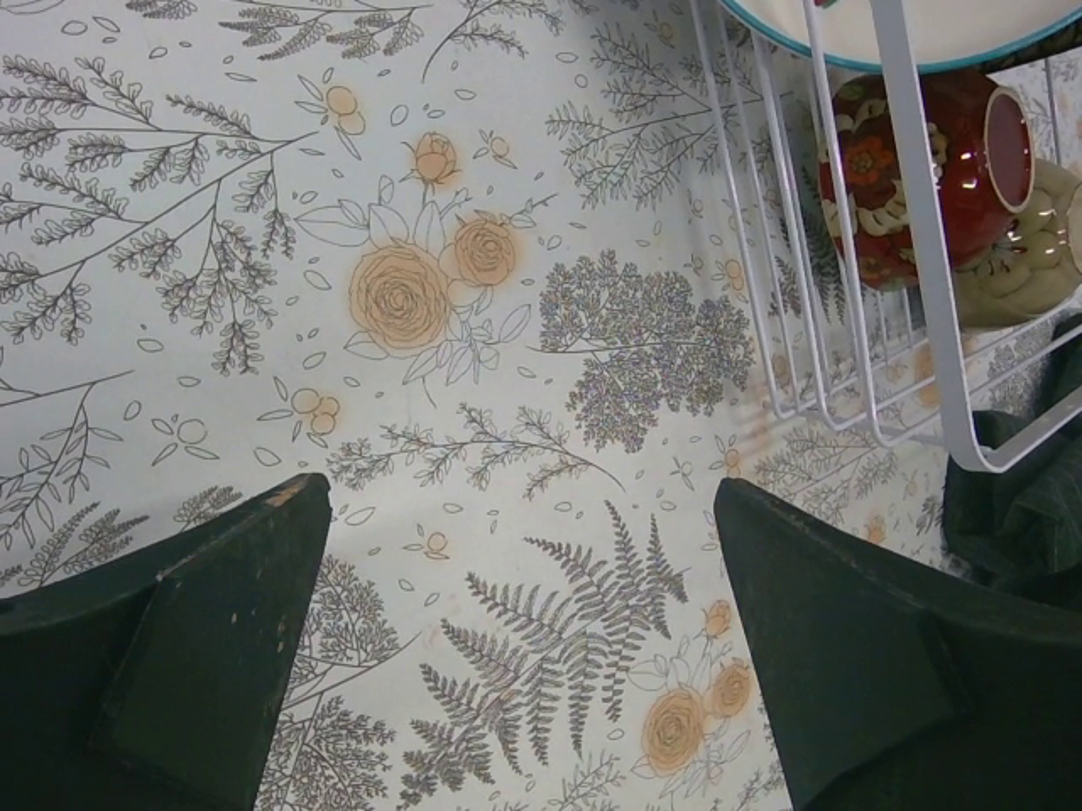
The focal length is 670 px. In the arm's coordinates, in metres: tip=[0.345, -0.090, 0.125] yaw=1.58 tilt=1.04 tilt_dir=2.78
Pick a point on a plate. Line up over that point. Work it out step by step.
Plate: pixel (952, 32)
Spot straight below the gripper: (368, 475)
Gap right in the picture ≈ 0.206 m
Gap up in the picture ≈ 0.181 m
Picture right, in the arm's axes = (cos(yaw), sin(yaw)) = (cos(1.58), sin(1.58)) = (-0.009, 1.000)
Picture up, in the arm's axes = (-sin(yaw), cos(yaw)) = (-1.000, -0.009)
Move = gap right · picture right + gap up · picture up = 0.206 · (-0.009, 1.000) + 0.181 · (-1.000, -0.009) = (-0.183, 0.204) m
Target = tip + move = (0.345, -0.090) + (-0.183, 0.204) = (0.162, 0.114) m
Distance to move = √((-0.183)² + 0.204²) = 0.274 m
Lined up before moving (within 0.02 m)? 0.274 ≥ 0.02, so no
